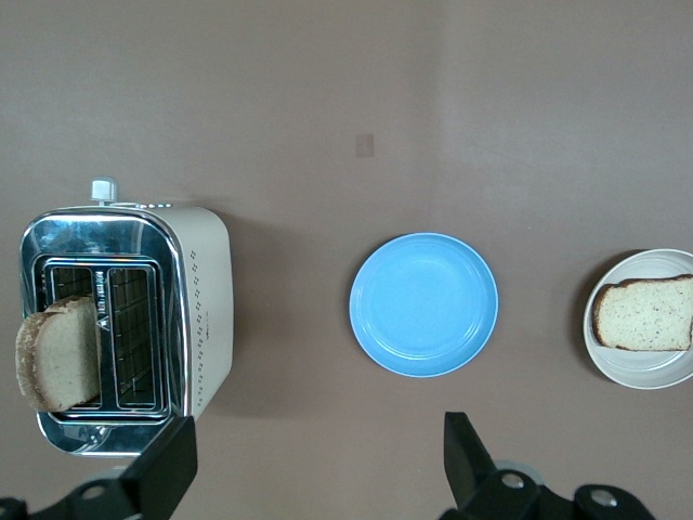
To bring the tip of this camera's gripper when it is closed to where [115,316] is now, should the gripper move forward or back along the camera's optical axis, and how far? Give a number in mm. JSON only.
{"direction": "forward", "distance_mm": 235}

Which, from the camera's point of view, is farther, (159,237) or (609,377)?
(609,377)

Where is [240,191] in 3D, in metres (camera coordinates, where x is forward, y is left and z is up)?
(0.554, 0.144, 0.097)

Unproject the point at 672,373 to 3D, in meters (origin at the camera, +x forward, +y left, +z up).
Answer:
(0.583, -0.453, -0.152)

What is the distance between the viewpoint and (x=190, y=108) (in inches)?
21.13

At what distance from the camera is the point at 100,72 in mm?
528

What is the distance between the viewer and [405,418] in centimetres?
60.6

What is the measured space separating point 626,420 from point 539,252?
0.289 m

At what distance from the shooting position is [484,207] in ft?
1.848

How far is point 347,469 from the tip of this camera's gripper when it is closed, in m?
0.513

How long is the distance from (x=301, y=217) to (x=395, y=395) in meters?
0.286

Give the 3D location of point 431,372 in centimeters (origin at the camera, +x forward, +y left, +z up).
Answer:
(57.7, -11.2, -14.8)

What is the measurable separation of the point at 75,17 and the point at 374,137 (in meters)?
0.399

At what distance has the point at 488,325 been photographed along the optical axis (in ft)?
1.857

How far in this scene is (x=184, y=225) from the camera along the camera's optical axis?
0.426m

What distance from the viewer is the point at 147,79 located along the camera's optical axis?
0.530 m

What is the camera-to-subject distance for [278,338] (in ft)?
1.921

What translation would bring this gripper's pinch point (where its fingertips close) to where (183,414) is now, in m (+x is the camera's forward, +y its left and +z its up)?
(0.248, 0.154, -0.086)

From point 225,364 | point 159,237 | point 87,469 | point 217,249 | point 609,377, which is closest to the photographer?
point 159,237

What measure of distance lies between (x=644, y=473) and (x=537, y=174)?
0.480 m

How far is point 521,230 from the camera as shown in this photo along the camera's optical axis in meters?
0.569

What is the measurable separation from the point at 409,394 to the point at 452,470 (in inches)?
18.94

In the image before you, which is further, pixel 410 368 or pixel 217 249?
pixel 410 368

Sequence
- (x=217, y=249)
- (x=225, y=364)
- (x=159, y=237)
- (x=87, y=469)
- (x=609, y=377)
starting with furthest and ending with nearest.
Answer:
(x=87, y=469) > (x=609, y=377) > (x=225, y=364) > (x=217, y=249) > (x=159, y=237)

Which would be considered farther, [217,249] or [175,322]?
[217,249]

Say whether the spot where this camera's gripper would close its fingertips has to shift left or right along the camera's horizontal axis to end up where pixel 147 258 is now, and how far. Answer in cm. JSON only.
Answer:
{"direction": "left", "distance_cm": 17.5}

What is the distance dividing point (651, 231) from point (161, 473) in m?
0.658
